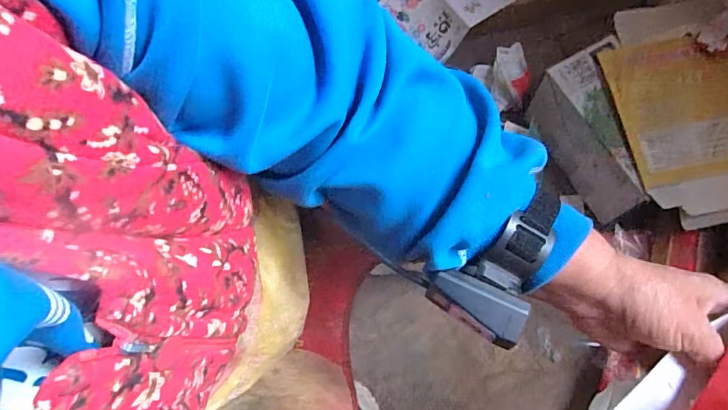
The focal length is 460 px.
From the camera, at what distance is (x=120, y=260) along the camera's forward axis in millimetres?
190

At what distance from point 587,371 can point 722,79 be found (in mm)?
536

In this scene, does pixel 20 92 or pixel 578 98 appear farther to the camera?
pixel 578 98

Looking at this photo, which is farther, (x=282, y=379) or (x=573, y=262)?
(x=282, y=379)

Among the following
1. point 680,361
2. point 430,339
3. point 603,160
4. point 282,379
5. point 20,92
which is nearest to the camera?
point 20,92

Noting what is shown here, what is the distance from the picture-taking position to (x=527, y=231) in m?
0.298

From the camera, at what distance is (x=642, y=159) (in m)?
0.708

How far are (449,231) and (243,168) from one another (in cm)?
12.8

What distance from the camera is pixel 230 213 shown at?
276 mm

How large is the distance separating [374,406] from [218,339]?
581 mm

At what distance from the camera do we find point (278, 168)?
32.4 centimetres

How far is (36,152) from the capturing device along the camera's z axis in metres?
0.157

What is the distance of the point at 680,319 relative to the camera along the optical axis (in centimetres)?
27.7

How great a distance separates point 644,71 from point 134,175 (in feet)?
2.688

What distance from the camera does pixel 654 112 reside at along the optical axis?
73.2 cm

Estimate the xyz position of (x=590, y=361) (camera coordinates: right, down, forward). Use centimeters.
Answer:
(39.2, 27.1, 75.9)

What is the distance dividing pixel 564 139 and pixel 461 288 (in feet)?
1.740

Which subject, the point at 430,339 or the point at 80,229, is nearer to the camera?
the point at 80,229

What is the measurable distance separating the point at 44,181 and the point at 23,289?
0.035 m

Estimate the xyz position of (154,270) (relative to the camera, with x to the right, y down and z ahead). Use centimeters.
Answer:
(-8.9, 2.8, 20.6)

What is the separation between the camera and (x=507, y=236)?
0.976 ft

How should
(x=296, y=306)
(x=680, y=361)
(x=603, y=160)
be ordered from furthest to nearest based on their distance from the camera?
(x=603, y=160) > (x=296, y=306) > (x=680, y=361)

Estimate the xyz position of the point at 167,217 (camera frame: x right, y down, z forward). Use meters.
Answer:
(-0.089, 0.006, 0.221)
